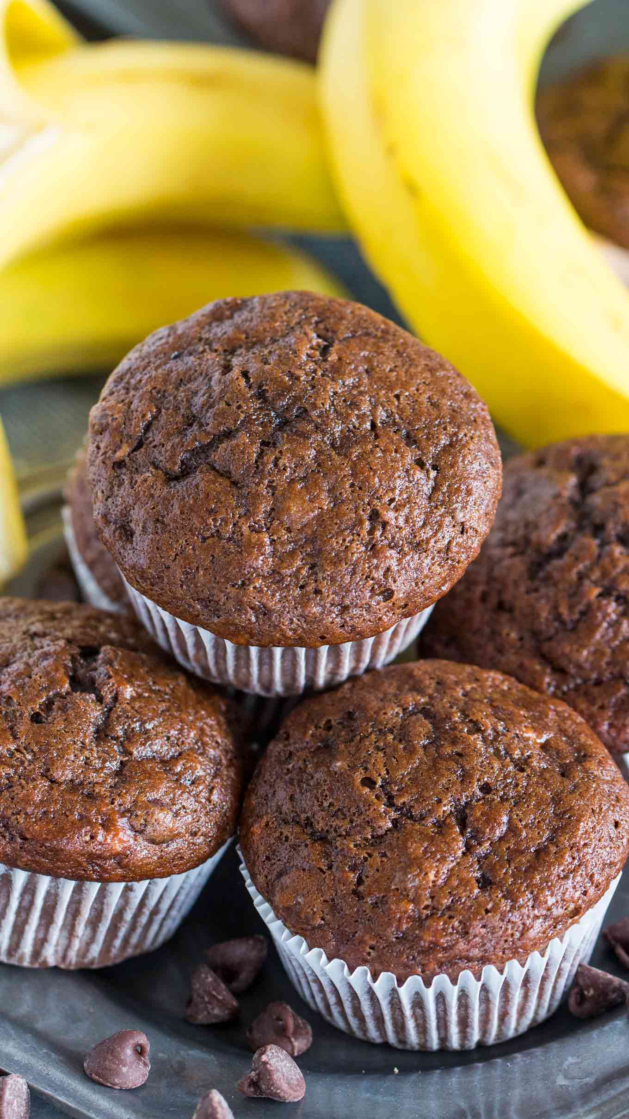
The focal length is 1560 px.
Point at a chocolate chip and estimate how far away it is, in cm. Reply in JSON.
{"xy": [273, 1077], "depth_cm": 28.7}
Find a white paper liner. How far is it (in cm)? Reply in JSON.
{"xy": [442, 996], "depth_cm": 28.8}
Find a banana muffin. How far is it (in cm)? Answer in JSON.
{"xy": [290, 487], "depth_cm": 28.7}
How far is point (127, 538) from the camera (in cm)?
29.5
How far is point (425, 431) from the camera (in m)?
0.295
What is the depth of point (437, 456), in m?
0.293
